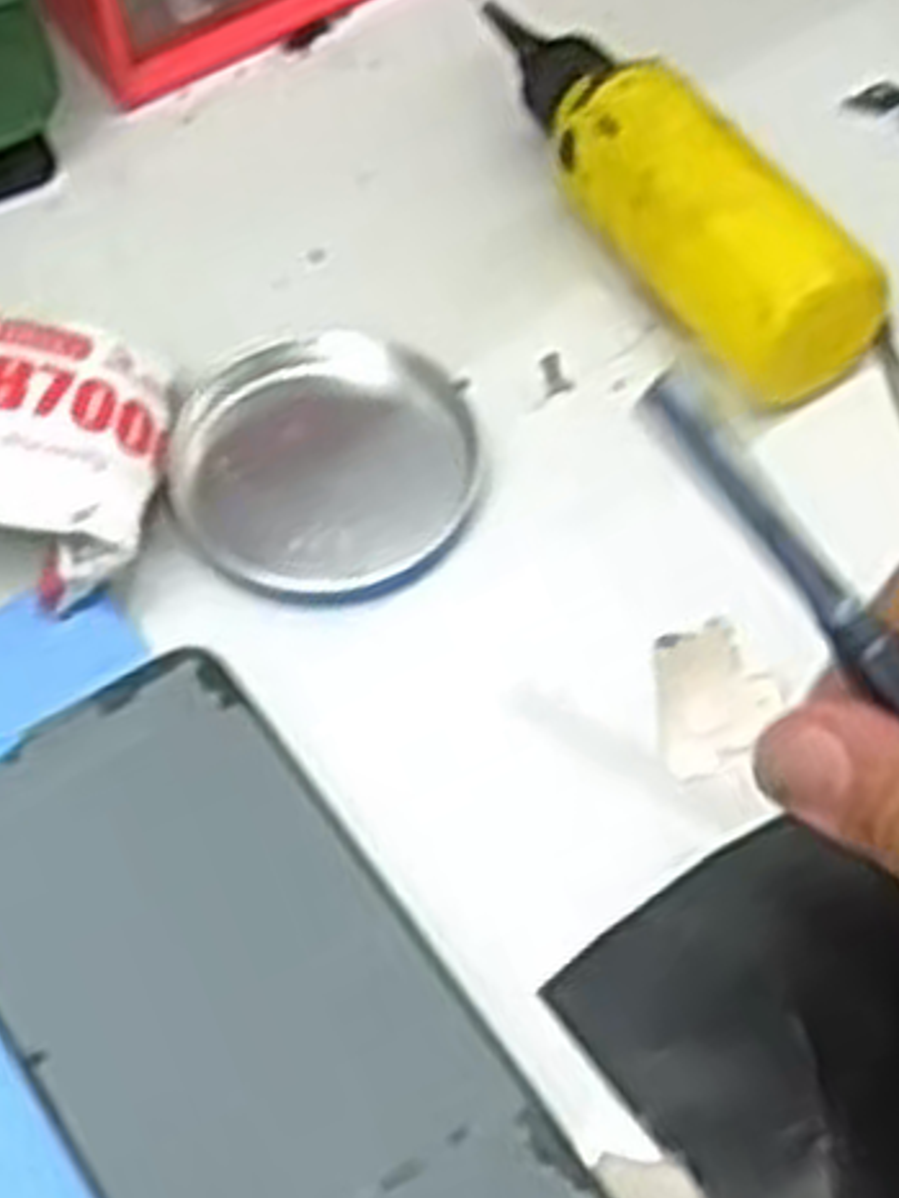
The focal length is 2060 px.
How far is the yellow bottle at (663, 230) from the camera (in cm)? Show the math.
Edges: (487, 0), (851, 379)
Physical size ≈ 11.4 cm
Size in pixels = √((851 - 487)² + (379 - 0)²) = 525 px
Depth = focal length × physical size / size in pixels = 2060 × 11.4 / 525 = 44.7 cm
